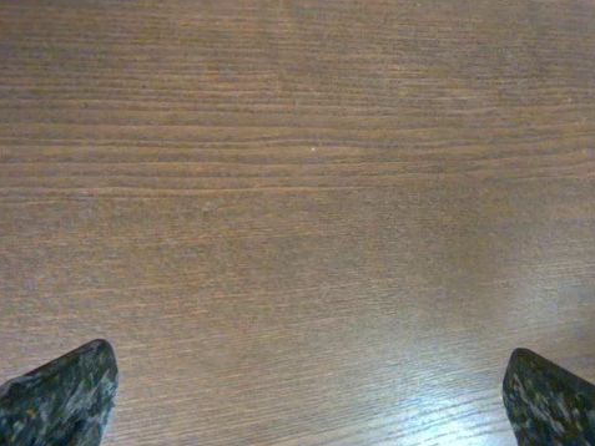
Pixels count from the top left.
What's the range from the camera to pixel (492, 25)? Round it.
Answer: Around 9in.
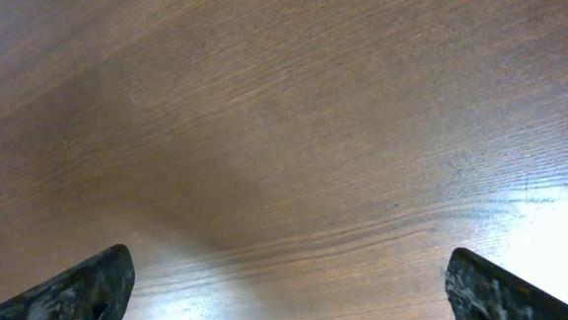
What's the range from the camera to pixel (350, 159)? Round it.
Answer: Around 12in.
